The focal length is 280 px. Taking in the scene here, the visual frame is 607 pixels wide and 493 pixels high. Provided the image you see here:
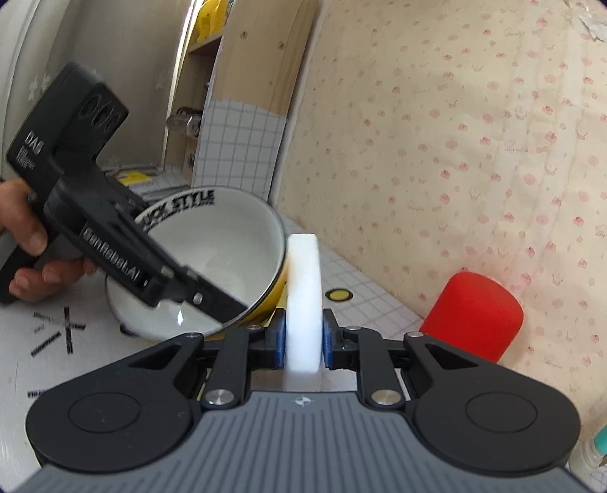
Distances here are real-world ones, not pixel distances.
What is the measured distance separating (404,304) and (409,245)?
65 millimetres

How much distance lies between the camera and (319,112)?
356 millimetres

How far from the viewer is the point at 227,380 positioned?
61 mm

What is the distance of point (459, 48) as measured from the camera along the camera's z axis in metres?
0.195

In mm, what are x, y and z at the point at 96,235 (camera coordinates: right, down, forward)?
(-94, -6, 103)

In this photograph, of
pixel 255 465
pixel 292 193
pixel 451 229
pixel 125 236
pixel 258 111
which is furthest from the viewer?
pixel 292 193

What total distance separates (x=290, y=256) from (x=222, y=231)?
0.064m

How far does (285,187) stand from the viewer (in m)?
0.438

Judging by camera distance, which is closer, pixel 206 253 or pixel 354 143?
pixel 206 253

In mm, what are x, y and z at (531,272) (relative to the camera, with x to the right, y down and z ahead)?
(195, 21, 185)

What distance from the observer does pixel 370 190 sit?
316 mm

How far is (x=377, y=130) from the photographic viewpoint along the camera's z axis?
11.51 inches

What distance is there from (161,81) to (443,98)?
49.0cm

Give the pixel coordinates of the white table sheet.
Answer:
(65,334)

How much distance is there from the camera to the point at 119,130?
1.368 ft

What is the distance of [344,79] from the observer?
1.023ft

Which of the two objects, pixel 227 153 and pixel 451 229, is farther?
pixel 227 153

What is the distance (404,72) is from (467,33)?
8.7 cm
